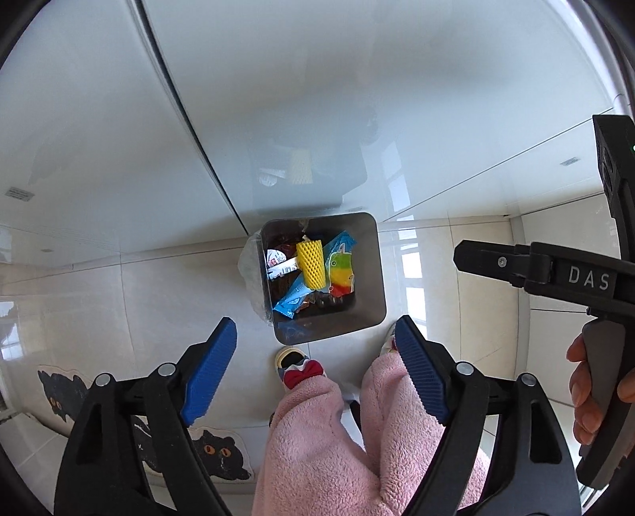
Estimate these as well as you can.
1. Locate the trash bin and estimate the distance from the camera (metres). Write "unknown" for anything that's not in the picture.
368,294, 0.451 metres
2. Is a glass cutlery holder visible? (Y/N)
N
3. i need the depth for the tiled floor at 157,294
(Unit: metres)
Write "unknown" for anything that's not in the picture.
Roughly 0.623 metres
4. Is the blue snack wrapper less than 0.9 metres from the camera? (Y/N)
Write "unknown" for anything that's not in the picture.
Y
